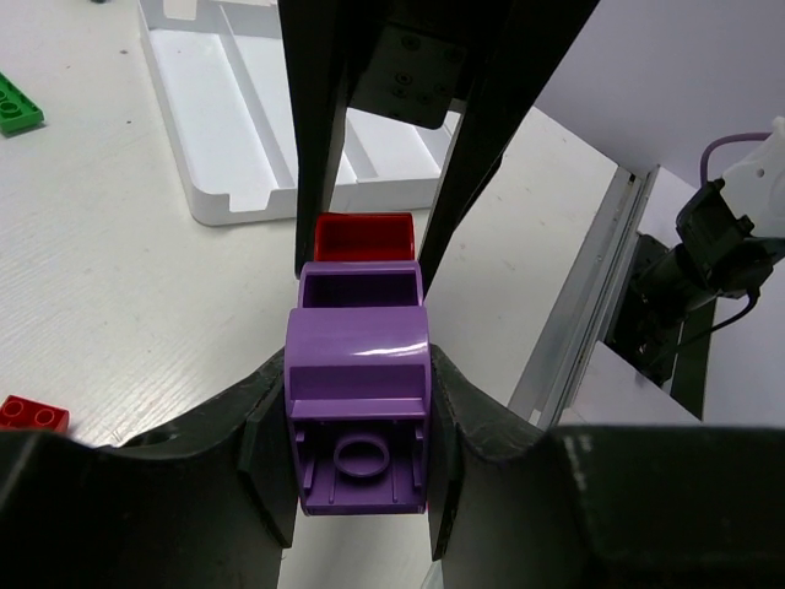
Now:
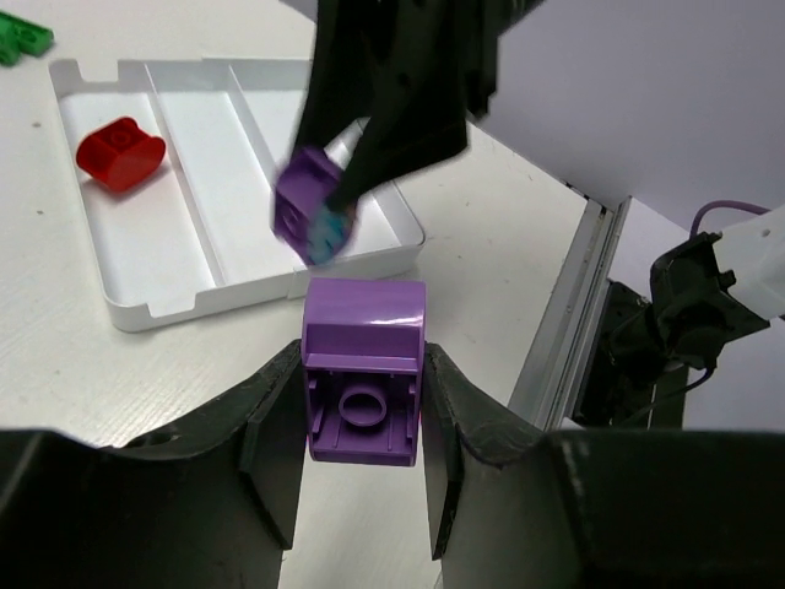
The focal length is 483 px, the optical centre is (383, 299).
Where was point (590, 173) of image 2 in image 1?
[621, 142]
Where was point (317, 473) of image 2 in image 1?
hidden
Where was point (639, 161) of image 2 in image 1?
[669, 130]
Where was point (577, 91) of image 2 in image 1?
[612, 60]
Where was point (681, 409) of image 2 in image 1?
[705, 350]
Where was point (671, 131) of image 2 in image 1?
[702, 99]
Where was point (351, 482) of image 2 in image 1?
hidden
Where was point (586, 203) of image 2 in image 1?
[616, 168]
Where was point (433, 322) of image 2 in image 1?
[476, 249]
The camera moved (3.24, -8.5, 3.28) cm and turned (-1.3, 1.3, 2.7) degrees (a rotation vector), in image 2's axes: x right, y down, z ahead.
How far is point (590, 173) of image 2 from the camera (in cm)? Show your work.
In image 1: (621, 142)
Lens distortion: small
Corrected for the turn = (621, 142) rotated by (1.3, -1.3, -2.7) degrees = (601, 121)
Disparity in y = 121 − 173 = -52 px
Pixels from centre = 121 − 299 = -178 px
Depth = (focal length × move down − pixels from centre × move ahead) / disparity = (483 × (-8.5) − (-178) × 3.28) / (-52) = (-4105.5 − (-583.84)) / (-52) = -3521.66 / (-52) = 67.7 cm
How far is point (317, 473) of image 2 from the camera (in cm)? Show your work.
In image 1: hidden, so can't triangulate
Depth ≈ 34.0 cm
